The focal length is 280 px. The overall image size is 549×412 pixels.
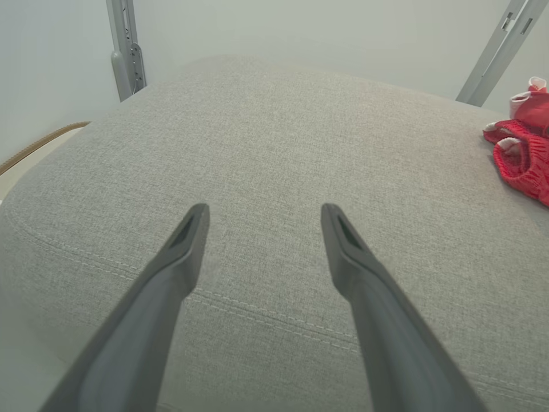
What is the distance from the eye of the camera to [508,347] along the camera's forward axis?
7.77 inches

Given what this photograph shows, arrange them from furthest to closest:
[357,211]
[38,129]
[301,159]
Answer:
[38,129] → [301,159] → [357,211]

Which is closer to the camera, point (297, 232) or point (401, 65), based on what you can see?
point (297, 232)

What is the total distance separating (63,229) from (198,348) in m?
0.139

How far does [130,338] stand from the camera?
0.059m

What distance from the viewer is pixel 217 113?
323mm

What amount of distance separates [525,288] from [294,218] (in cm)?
18.5

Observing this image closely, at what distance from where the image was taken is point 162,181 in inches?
9.26

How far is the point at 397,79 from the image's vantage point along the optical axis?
0.767 meters

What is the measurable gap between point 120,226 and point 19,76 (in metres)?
0.521

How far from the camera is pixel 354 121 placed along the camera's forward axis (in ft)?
1.132

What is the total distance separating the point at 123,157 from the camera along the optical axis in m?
0.250

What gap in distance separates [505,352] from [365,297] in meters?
0.199

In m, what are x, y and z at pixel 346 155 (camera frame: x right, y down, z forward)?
(0.075, -0.053, 0.292)

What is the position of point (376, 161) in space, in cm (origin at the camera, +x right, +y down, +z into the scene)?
(10.6, -4.6, 29.2)

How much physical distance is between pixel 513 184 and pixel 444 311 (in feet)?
0.566

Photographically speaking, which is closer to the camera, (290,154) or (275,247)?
(275,247)

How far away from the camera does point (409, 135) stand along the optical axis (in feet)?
1.108

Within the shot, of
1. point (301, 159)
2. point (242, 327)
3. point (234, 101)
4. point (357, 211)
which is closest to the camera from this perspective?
point (242, 327)

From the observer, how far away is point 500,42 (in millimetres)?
666

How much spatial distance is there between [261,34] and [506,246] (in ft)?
2.520

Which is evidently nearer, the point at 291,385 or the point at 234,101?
the point at 291,385

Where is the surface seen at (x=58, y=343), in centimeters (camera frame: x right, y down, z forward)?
(-19.3, 12.4, 23.5)
